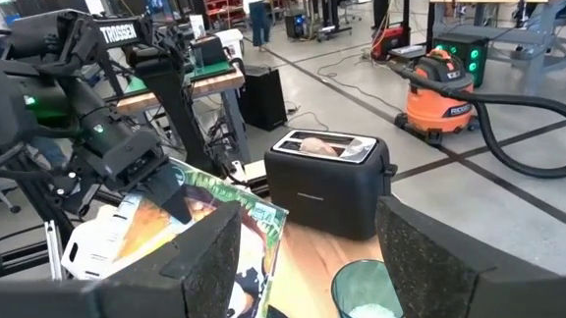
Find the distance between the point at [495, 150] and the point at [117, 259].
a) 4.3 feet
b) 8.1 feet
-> b
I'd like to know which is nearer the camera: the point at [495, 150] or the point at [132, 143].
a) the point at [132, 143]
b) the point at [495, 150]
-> a
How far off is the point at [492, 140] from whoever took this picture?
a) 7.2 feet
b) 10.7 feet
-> a
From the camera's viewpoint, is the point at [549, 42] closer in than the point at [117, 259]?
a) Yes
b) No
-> b
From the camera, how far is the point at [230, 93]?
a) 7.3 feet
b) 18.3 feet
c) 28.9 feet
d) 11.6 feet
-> a
